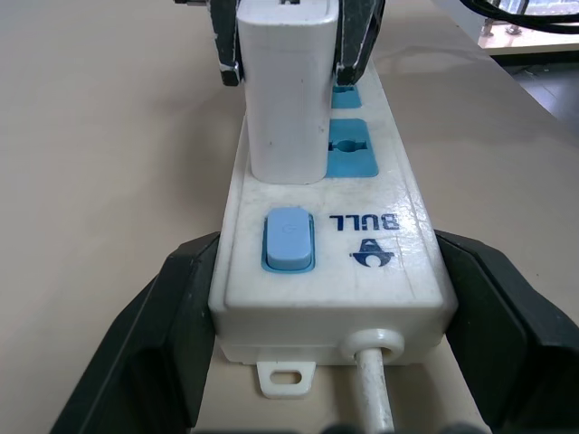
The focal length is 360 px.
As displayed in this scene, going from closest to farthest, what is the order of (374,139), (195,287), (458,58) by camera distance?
1. (195,287)
2. (374,139)
3. (458,58)

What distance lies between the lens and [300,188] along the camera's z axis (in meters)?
0.11

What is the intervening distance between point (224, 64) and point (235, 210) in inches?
1.52

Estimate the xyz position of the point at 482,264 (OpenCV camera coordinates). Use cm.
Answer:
(4.1, 1.0, 7.5)

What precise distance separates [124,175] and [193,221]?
45mm

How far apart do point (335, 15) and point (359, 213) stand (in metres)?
0.05

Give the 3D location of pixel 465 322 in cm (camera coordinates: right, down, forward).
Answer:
(3.9, 2.3, 7.8)

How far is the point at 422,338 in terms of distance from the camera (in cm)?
8.7

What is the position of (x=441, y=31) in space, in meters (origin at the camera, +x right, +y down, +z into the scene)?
(0.109, -0.135, 0.255)

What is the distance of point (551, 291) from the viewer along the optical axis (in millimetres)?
109

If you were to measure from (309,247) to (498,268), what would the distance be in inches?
1.60

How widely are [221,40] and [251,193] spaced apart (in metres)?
0.04

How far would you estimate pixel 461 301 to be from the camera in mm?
80

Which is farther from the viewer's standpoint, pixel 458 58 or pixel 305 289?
pixel 458 58

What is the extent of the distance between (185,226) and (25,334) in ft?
0.19

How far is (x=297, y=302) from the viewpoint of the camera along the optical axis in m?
0.08

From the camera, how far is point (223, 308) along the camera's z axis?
0.08 metres

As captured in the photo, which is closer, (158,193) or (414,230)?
(414,230)

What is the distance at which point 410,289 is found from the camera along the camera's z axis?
3.21 inches

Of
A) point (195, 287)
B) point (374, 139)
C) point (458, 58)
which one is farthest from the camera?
point (458, 58)

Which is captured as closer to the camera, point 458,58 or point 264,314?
point 264,314

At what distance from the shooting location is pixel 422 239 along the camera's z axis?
0.09 meters

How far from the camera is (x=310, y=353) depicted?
0.308ft
